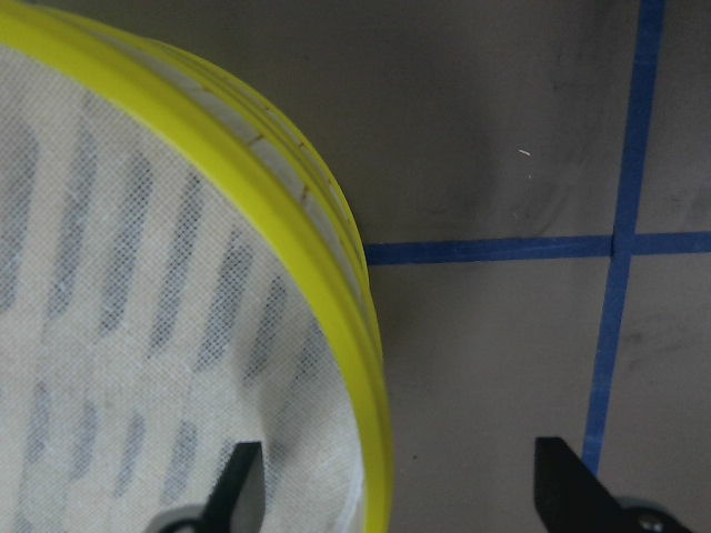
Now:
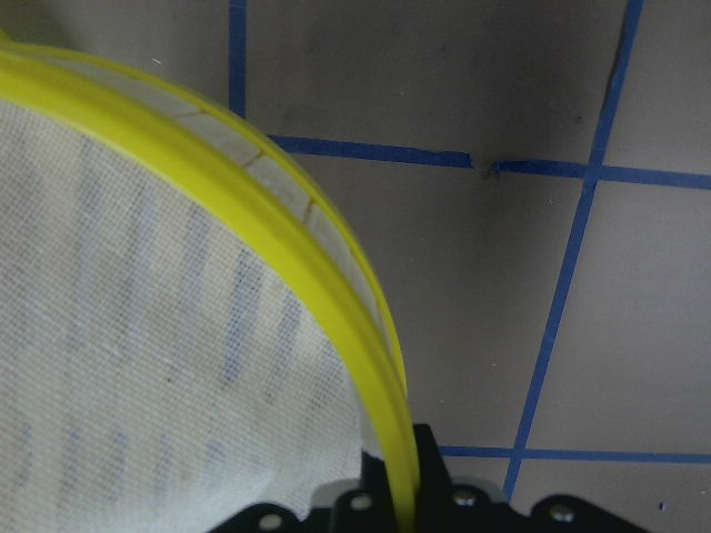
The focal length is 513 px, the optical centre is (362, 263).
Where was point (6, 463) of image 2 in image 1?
out of view
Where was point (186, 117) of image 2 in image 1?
moved
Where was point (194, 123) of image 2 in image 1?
moved
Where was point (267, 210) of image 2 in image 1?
moved
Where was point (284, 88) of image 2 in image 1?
[697, 167]
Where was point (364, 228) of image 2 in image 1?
out of view
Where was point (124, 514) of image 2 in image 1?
out of view
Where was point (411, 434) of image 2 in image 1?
on the gripper
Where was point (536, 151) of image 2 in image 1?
out of view
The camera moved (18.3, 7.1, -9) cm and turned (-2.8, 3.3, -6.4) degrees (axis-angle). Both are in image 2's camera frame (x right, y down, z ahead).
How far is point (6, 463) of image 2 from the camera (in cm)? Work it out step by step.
Match in image 1: out of view, so can't triangulate
Estimated depth ~ 14.6 cm
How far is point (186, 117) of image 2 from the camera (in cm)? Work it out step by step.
Match in image 1: it moved, so can't triangulate
Estimated depth ~ 10.2 cm
